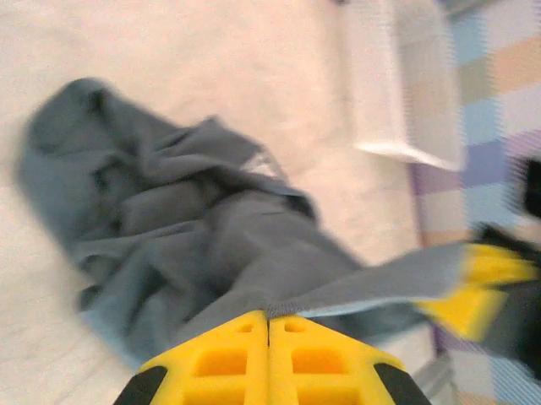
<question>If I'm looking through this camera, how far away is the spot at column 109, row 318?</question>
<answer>approximately 23.8 centimetres</answer>
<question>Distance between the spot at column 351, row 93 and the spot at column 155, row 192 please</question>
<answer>approximately 42.4 centimetres</answer>
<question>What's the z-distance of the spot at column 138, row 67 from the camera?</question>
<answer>approximately 33.2 centimetres</answer>
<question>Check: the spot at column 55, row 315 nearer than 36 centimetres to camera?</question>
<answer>yes</answer>
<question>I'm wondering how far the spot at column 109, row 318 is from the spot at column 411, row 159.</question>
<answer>approximately 56.5 centimetres</answer>
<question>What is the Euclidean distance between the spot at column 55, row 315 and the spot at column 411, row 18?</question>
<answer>approximately 78.2 centimetres</answer>
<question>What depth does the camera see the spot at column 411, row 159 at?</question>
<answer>approximately 61.7 centimetres</answer>
